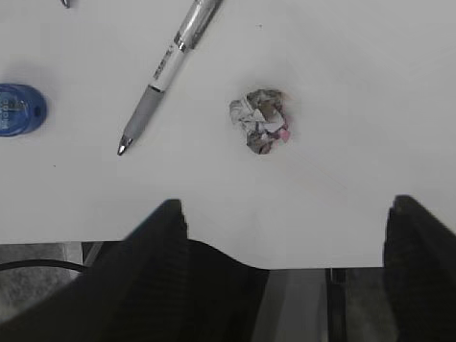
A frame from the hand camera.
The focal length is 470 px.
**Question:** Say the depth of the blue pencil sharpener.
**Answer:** 32.5 cm

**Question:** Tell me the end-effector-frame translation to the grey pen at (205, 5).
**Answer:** 4.7 cm to the left, 0.8 cm up and 21.6 cm forward

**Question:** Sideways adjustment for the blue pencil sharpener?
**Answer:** 18.1 cm to the left

